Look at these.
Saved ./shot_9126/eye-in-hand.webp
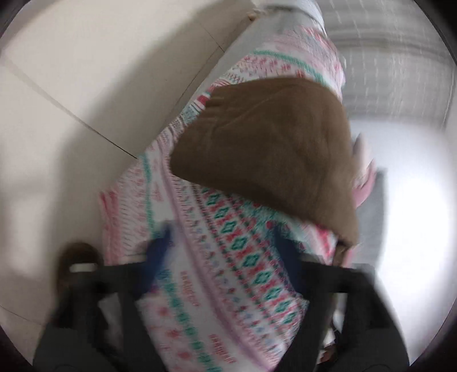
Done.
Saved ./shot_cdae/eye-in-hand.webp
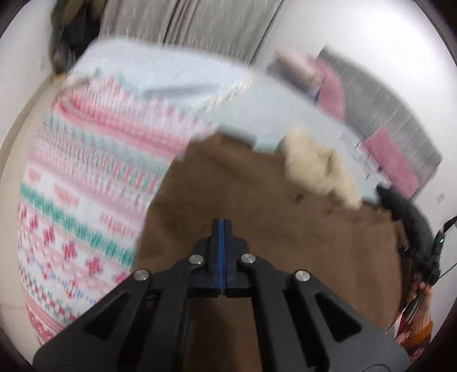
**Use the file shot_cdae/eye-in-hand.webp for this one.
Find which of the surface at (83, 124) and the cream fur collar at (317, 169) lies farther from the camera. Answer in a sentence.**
I think the cream fur collar at (317, 169).

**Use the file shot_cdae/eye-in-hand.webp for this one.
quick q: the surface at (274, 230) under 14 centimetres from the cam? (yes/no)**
no

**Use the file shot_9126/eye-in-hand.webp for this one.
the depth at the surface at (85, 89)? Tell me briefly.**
Approximately 23.3 centimetres.

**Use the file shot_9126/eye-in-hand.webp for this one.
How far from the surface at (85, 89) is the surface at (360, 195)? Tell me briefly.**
210.3 centimetres

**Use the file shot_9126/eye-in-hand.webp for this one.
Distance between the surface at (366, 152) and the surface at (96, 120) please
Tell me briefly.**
roughly 200.0 centimetres

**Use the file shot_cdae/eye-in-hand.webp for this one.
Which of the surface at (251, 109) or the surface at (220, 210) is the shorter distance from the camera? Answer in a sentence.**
The surface at (220, 210) is the nearer one.

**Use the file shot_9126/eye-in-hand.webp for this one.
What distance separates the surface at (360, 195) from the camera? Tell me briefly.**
140.3 centimetres from the camera.

